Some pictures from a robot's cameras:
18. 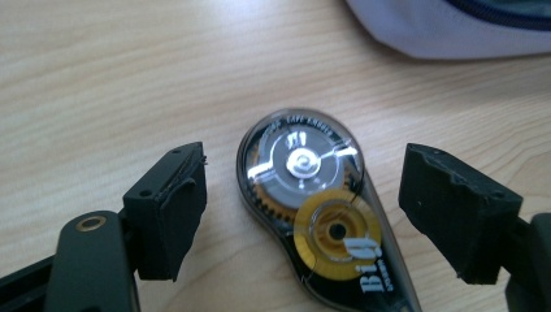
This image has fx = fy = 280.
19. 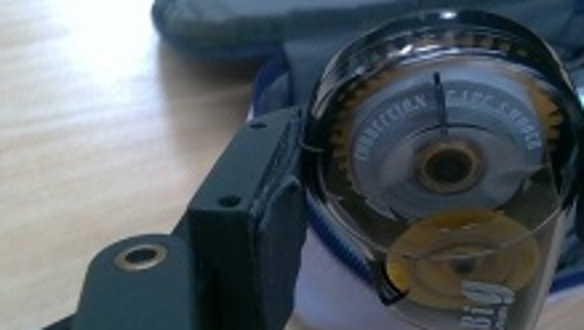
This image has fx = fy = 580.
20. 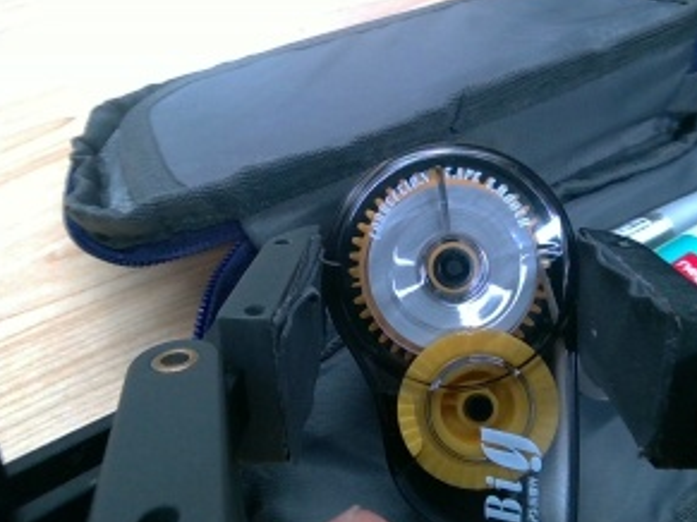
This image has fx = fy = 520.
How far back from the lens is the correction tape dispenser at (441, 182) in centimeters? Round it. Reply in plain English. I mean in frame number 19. About 10 centimeters from the camera.
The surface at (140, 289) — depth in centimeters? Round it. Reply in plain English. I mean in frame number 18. Looks like 10 centimeters.
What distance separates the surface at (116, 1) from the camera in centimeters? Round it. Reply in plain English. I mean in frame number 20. Its depth is about 24 centimeters.
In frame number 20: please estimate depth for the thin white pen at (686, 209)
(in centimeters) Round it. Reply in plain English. I'd estimate 15 centimeters.
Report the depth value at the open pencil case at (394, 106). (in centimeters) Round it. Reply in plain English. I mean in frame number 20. Looks like 14 centimeters.
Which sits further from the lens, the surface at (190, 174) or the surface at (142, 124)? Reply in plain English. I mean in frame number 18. I'd go with the surface at (142, 124).
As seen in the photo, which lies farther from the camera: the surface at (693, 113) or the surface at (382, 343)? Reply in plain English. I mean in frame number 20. That would be the surface at (693, 113).
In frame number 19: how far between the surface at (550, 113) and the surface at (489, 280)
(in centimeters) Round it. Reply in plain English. About 3 centimeters, straight-line.
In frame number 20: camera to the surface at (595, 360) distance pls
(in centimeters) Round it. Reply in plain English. I'd estimate 9 centimeters.
